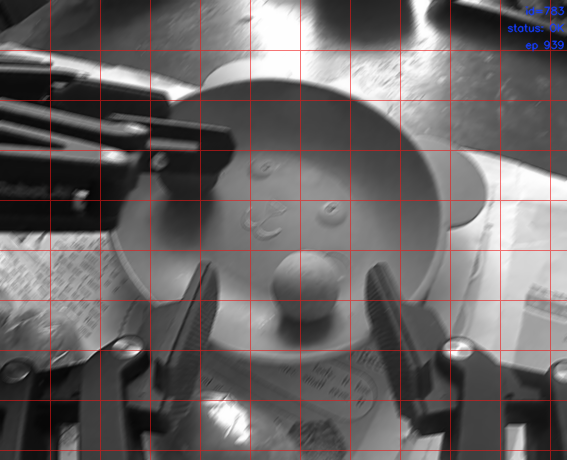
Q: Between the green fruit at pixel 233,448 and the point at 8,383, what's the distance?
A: 6.4 cm
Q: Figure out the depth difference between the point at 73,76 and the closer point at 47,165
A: 7.3 cm
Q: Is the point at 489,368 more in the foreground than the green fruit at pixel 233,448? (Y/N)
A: Y
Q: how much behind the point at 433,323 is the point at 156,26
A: 22.1 cm
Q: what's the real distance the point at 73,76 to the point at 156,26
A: 20.8 cm
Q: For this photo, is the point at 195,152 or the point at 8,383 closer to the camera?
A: the point at 8,383
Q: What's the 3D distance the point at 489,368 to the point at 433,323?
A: 2.3 cm
